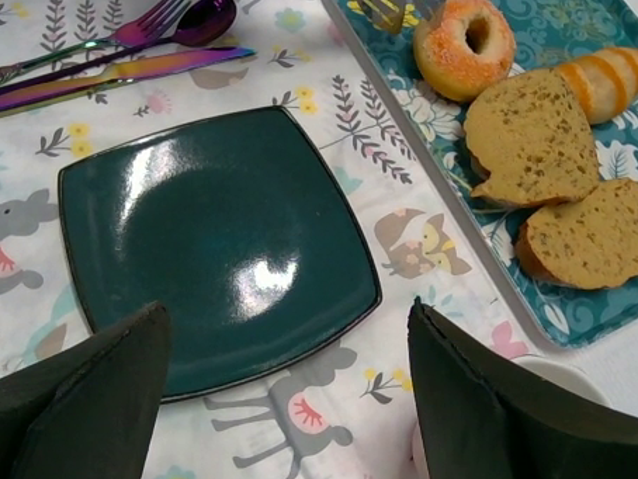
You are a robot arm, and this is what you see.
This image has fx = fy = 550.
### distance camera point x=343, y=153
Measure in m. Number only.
0.425

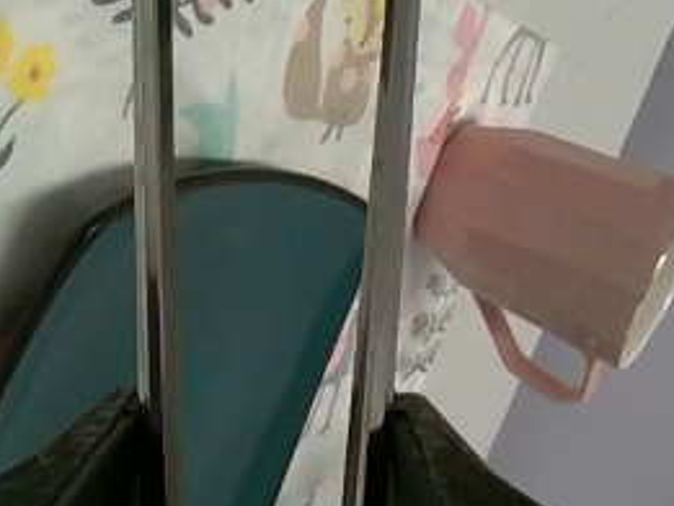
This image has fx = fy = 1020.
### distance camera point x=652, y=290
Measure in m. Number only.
0.425

